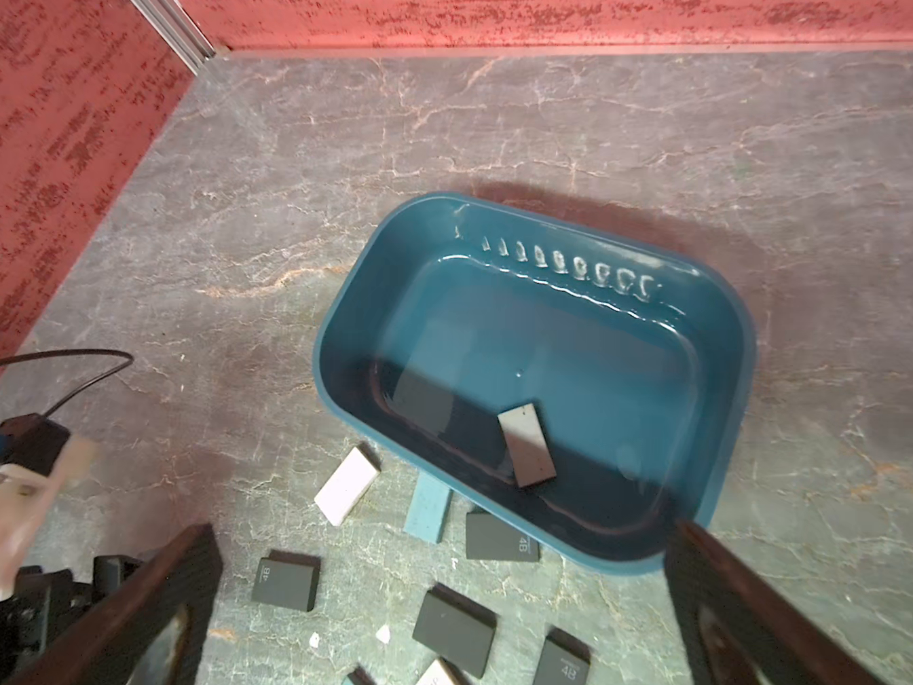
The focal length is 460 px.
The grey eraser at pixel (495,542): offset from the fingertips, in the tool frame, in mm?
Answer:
right: 33, down: 163, forward: 125
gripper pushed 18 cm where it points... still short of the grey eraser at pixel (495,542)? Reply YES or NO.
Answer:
NO.
